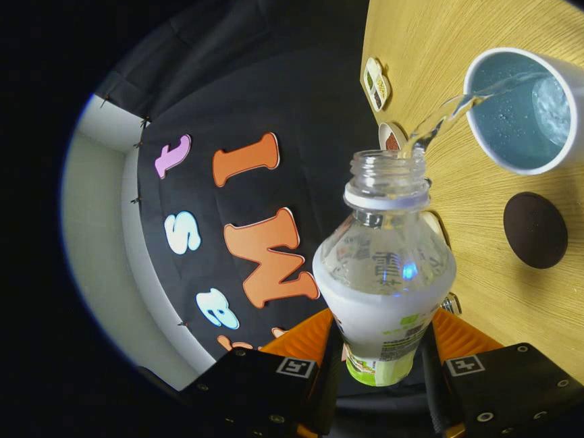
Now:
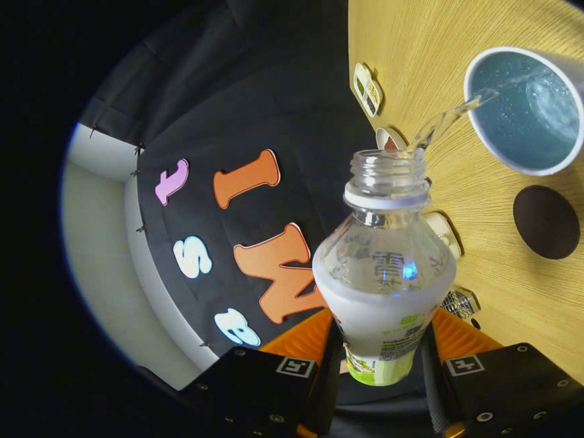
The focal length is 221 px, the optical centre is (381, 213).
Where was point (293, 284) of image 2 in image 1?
[279, 269]
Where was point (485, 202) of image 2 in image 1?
[477, 205]
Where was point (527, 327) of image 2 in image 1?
[505, 335]
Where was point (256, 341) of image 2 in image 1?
[235, 325]
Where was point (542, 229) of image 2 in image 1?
[530, 237]
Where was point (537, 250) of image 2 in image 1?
[523, 257]
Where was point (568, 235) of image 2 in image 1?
[554, 245]
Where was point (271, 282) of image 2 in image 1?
[257, 265]
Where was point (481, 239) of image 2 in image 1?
[469, 242]
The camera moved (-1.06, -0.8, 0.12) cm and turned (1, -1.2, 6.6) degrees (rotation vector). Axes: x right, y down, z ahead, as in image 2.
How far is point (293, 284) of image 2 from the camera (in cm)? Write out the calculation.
In image 1: (279, 269)
Lens distortion: too large to triangulate
Depth by eye ~ 71.2 cm
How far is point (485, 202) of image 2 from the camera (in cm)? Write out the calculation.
In image 1: (477, 205)
Lens distortion: too large to triangulate
Depth by eye ~ 37.1 cm
